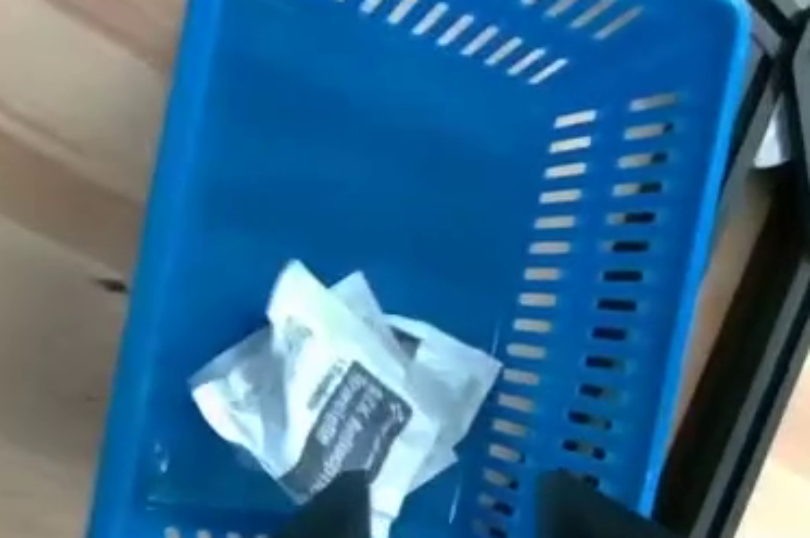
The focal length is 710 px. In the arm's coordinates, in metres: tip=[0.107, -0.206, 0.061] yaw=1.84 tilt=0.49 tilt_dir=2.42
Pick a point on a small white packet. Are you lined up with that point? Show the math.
Small white packet: at (302, 395)
Where the gripper would land: (338, 433)
Gap right in the picture ≈ -0.009 m
Gap up in the picture ≈ 0.009 m
Picture right, in the arm's axes = (cos(yaw), sin(yaw)) = (cos(1.84), sin(1.84)) = (-0.266, 0.964)
Picture up, in the arm's axes = (-sin(yaw), cos(yaw)) = (-0.964, -0.266)
Move = gap right × picture right + gap up × picture up = -0.009 × (-0.266, 0.964) + 0.009 × (-0.964, -0.266) = (-0.006, -0.011) m
Goal = tip + move = (0.107, -0.206) + (-0.006, -0.011) = (0.101, -0.217) m
Distance to move = √((-0.006)² + (-0.011)²) = 0.013 m
Lined up (within 0.02 m)? 0.013 < 0.02, so yes
